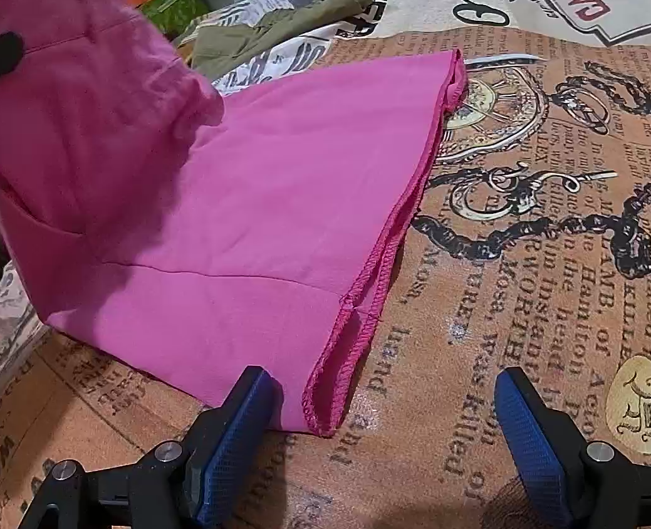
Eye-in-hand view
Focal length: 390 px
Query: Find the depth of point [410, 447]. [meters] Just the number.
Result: 0.100
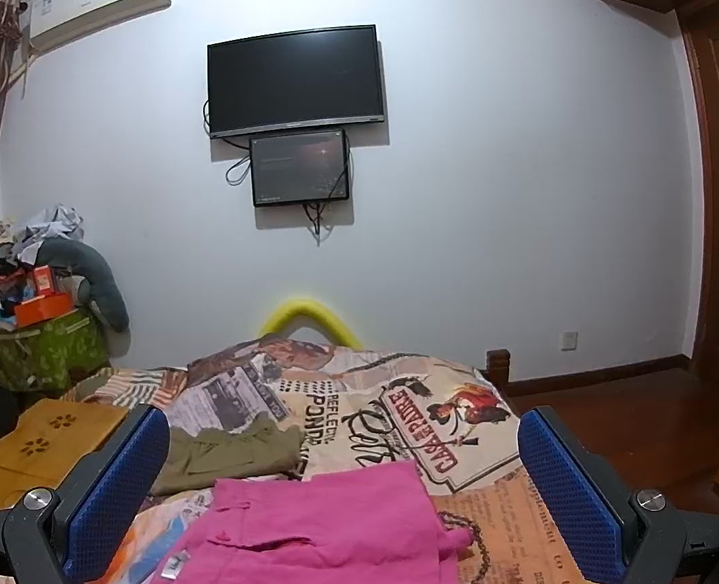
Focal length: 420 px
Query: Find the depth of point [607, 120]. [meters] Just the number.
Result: 1.651
